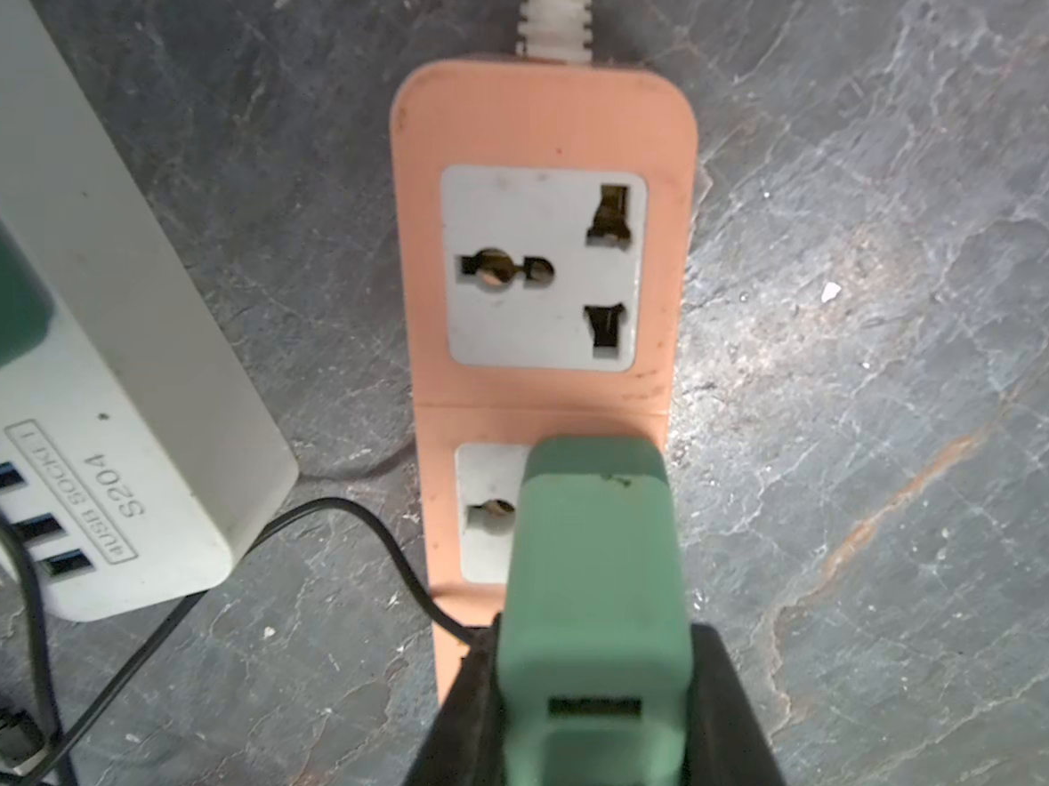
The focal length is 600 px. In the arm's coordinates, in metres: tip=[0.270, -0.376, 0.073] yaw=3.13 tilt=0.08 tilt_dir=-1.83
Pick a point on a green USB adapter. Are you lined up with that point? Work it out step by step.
Green USB adapter: pixel (596, 562)
Spot straight below the gripper: (593, 677)
Error right in the image ≈ 0.001 m
Error up in the image ≈ 0.020 m
Image right, in the arm's axes = (cos(yaw), sin(yaw)) = (cos(3.13), sin(3.13)) = (-1.000, 0.012)
Image up, in the arm's axes = (-sin(yaw), cos(yaw)) = (-0.012, -1.000)
Move = error right × image right + error up × image up = 0.001 × (-1.000, 0.012) + 0.020 × (-0.012, -1.000) = (-0.001, -0.020) m
New position = tip + move = (0.270, -0.376) + (-0.001, -0.020) = (0.269, -0.396) m
Length of the move = √((-0.001)² + (-0.020)²) = 0.02002 m
Lined up (within 0.02 m)? 0.02002 ≥ 0.02, so no
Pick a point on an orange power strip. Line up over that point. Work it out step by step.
Orange power strip: pixel (544, 117)
Spot straight below the gripper: (593, 677)
Error right in the image ≈ -0.007 m
Error up in the image ≈ 0.078 m
Image right, in the arm's axes = (cos(yaw), sin(yaw)) = (cos(3.13), sin(3.13)) = (-1.000, 0.012)
Image up, in the arm's axes = (-sin(yaw), cos(yaw)) = (-0.012, -1.000)
Move = error right × image right + error up × image up = -0.007 × (-1.000, 0.012) + 0.078 × (-0.012, -1.000) = (0.006, -0.078) m
New position = tip + move = (0.270, -0.376) + (0.006, -0.078) = (0.276, -0.454) m
Length of the move = √(0.006² + (-0.078)²) = 0.078 m
Lined up already (within 0.02 m)? 0.078 ≥ 0.02, so no
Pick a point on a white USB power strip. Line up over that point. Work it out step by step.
White USB power strip: pixel (120, 412)
Spot straight below the gripper: (593, 677)
Error right in the image ≈ -0.086 m
Error up in the image ≈ 0.029 m
Image right, in the arm's axes = (cos(yaw), sin(yaw)) = (cos(3.13), sin(3.13)) = (-1.000, 0.012)
Image up, in the arm's axes = (-sin(yaw), cos(yaw)) = (-0.012, -1.000)
Move = error right × image right + error up × image up = -0.086 × (-1.000, 0.012) + 0.029 × (-0.012, -1.000) = (0.086, -0.030) m
New position = tip + move = (0.270, -0.376) + (0.086, -0.030) = (0.356, -0.406) m
Length of the move = √(0.086² + (-0.030)²) = 0.091 m
Lined up already (within 0.02 m)? 0.091 ≥ 0.02, so no
